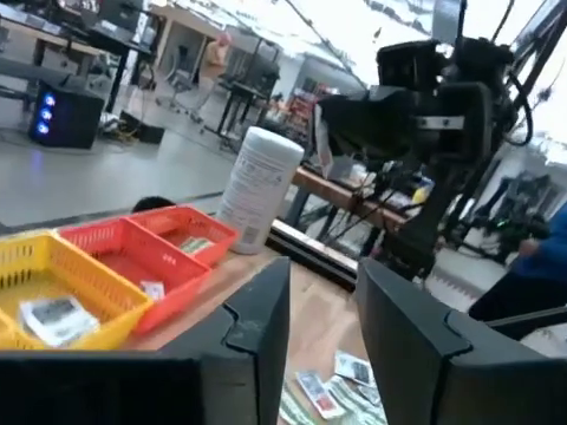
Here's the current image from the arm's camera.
For the fingers to line up with the yellow slotted plastic tray at column 23, row 267, the hand should shift 29 cm to the left.
The fingertips would come level with the yellow slotted plastic tray at column 23, row 267 after a forward move of 25 cm.
